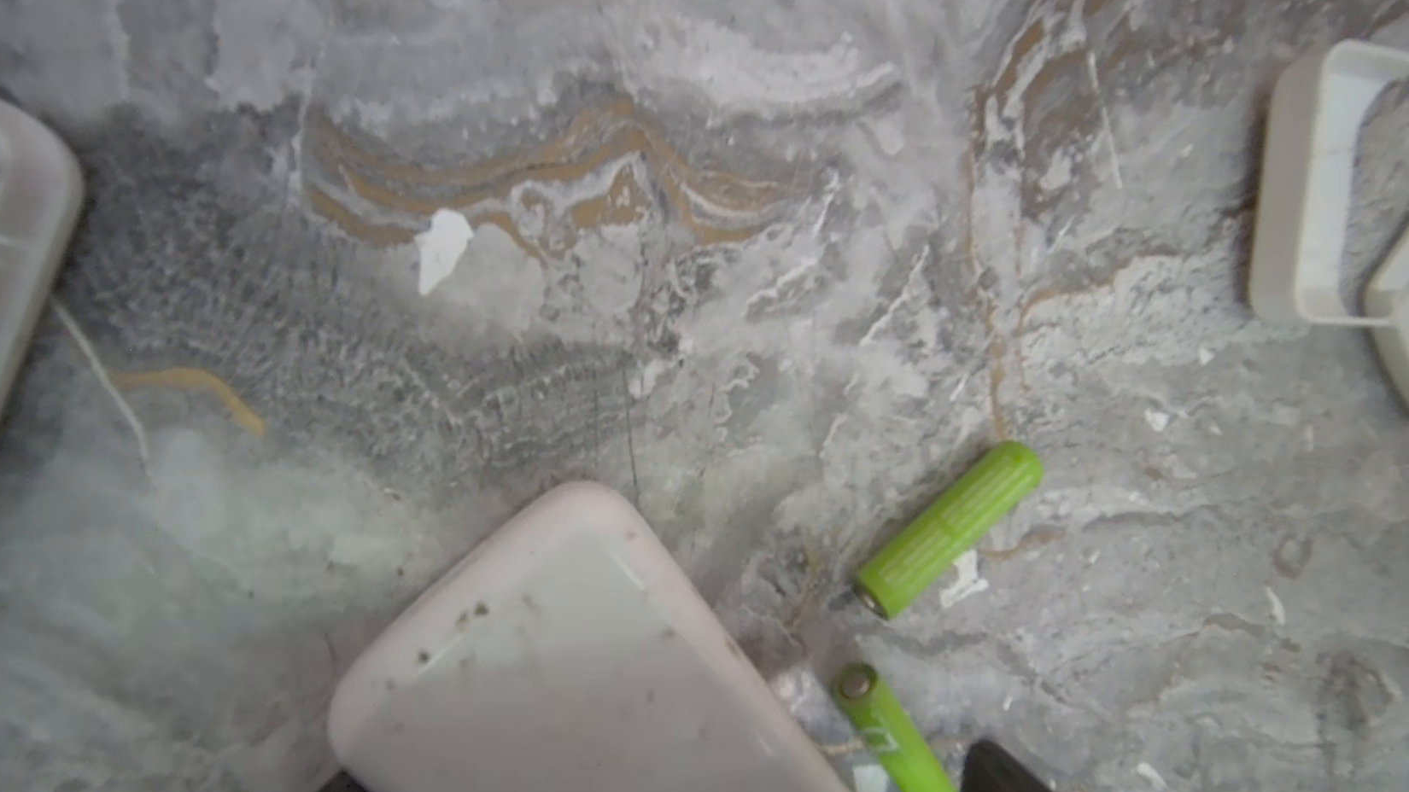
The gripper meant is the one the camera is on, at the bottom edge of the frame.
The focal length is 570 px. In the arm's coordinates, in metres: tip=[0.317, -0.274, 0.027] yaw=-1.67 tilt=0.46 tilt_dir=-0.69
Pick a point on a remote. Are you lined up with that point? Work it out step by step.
Remote: pixel (581, 722)
Going straight down, the gripper lands at: (669, 784)
Error right in the image ≈ -0.014 m
Error up in the image ≈ 0.014 m
Image right, in the arm's axes = (cos(yaw), sin(yaw)) = (cos(-1.67), sin(-1.67)) = (-0.099, -0.995)
Image up, in the arm's axes = (-sin(yaw), cos(yaw)) = (0.995, -0.099)
Move = error right × image right + error up × image up = -0.014 × (-0.099, -0.995) + 0.014 × (0.995, -0.099) = (0.015, 0.013) m
Target = tip + move = (0.317, -0.274) + (0.015, 0.013) = (0.332, -0.261) m
Distance to move = √(0.015² + 0.013²) = 0.01985 m
Lined up (within 0.02 m)? 0.01985 < 0.02, so yes
